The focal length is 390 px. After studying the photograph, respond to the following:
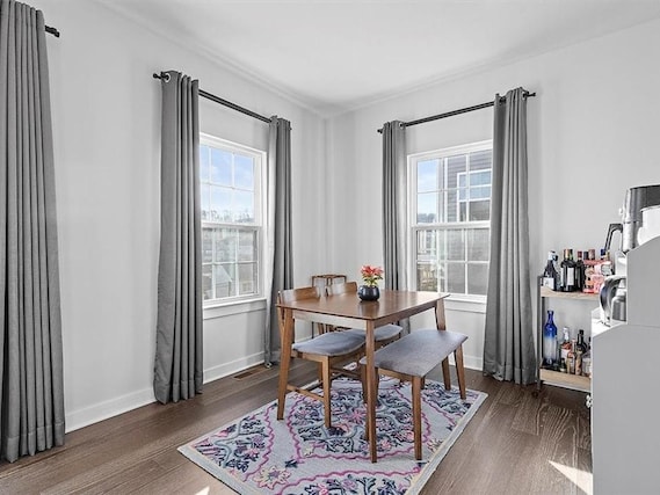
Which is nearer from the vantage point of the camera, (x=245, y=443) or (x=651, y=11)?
(x=245, y=443)

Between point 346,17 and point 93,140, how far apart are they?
1.86 metres

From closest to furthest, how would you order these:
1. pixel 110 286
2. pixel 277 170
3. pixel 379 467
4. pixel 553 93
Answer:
pixel 379 467 → pixel 110 286 → pixel 553 93 → pixel 277 170

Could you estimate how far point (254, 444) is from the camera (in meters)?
2.16

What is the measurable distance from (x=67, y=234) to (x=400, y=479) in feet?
7.58

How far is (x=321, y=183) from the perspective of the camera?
4.43 meters

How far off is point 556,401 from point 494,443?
869mm

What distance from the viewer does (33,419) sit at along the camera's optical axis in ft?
6.69

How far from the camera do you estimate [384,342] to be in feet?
9.51

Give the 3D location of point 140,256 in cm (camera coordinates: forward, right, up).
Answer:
(271, -133, -6)

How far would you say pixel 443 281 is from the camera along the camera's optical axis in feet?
12.4

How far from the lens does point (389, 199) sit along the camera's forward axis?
12.7 feet

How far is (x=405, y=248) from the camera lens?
388cm

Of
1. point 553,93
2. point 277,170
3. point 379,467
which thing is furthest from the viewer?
point 277,170

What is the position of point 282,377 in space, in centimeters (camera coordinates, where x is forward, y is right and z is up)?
(243, -30, -82)

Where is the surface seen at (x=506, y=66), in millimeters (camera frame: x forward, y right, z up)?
(3318, 1500, 1541)

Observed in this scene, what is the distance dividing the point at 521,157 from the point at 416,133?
3.52 feet

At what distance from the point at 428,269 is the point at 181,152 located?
2.51 m

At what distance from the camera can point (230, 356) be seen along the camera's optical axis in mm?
3377

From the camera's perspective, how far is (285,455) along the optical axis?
80.9 inches

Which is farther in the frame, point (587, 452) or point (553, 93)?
point (553, 93)

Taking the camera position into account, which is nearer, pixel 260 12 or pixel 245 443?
pixel 245 443

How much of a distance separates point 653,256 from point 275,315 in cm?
295
